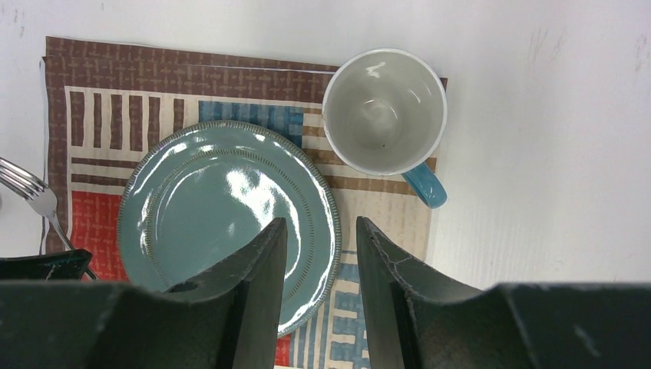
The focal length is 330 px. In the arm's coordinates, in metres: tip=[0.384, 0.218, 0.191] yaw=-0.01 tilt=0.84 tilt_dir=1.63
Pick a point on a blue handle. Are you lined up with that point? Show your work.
Blue handle: at (421, 178)
Going straight down, the gripper lands at: (335, 195)
Error right in the picture ≈ 0.064 m
Error up in the picture ≈ 0.017 m
Picture right, in the arm's axes = (cos(yaw), sin(yaw)) = (cos(-0.01), sin(-0.01)) = (1.000, -0.010)
Picture up, in the arm's axes = (-sin(yaw), cos(yaw)) = (0.010, 1.000)
Move = error right × picture right + error up × picture up = 0.064 × (1.000, -0.010) + 0.017 × (0.010, 1.000) = (0.064, 0.016) m
Target = tip + move = (0.384, 0.218) + (0.064, 0.016) = (0.448, 0.234) m
Length of the move = √(0.064² + 0.016²) = 0.066 m
Lined up (within 0.02 m)? 0.066 ≥ 0.02, so no
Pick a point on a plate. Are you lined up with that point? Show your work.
Plate: at (224, 177)
Going straight down, the gripper lands at: (335, 195)
Error right in the picture ≈ -0.109 m
Error up in the picture ≈ 0.016 m
Picture right, in the arm's axes = (cos(yaw), sin(yaw)) = (cos(-0.01), sin(-0.01)) = (1.000, -0.010)
Picture up, in the arm's axes = (-sin(yaw), cos(yaw)) = (0.010, 1.000)
Move = error right × picture right + error up × picture up = -0.109 × (1.000, -0.010) + 0.016 × (0.010, 1.000) = (-0.109, 0.017) m
Target = tip + move = (0.384, 0.218) + (-0.109, 0.017) = (0.275, 0.235) m
Length of the move = √((-0.109)² + 0.017²) = 0.110 m
Lined up (within 0.02 m)? 0.110 ≥ 0.02, so no
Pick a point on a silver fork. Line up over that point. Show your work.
Silver fork: at (19, 180)
Going straight down, the gripper lands at: (335, 195)
Error right in the picture ≈ -0.293 m
Error up in the picture ≈ 0.015 m
Picture right, in the arm's axes = (cos(yaw), sin(yaw)) = (cos(-0.01), sin(-0.01)) = (1.000, -0.010)
Picture up, in the arm's axes = (-sin(yaw), cos(yaw)) = (0.010, 1.000)
Move = error right × picture right + error up × picture up = -0.293 × (1.000, -0.010) + 0.015 × (0.010, 1.000) = (-0.293, 0.018) m
Target = tip + move = (0.384, 0.218) + (-0.293, 0.018) = (0.091, 0.236) m
Length of the move = √((-0.293)² + 0.018²) = 0.294 m
Lined up before the move (within 0.02 m)? 0.294 ≥ 0.02, so no
